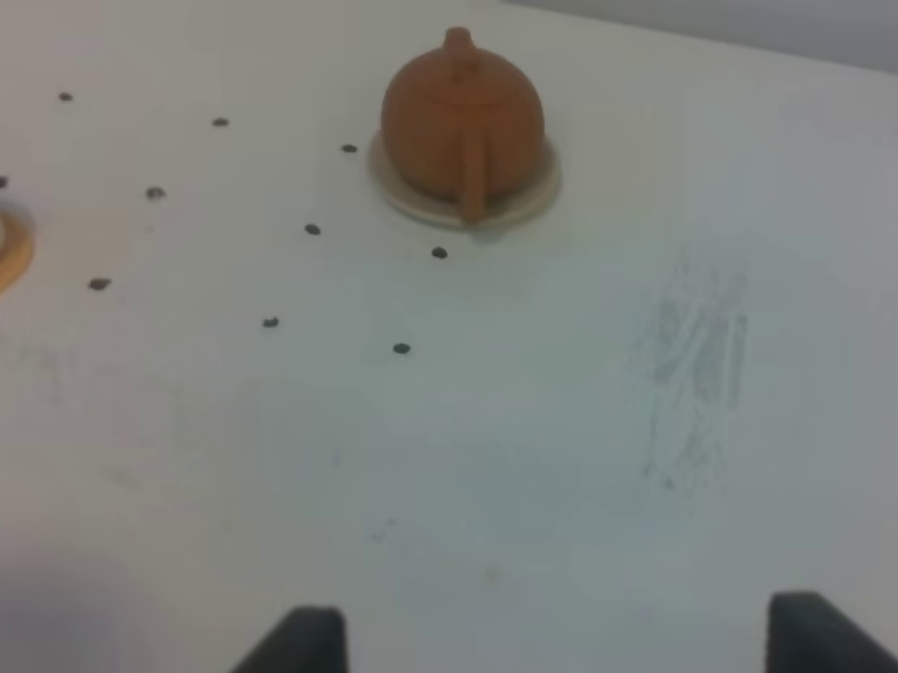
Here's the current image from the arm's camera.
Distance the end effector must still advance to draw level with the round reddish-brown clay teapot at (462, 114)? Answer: 17 in
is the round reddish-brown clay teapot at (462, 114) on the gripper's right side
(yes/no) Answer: no
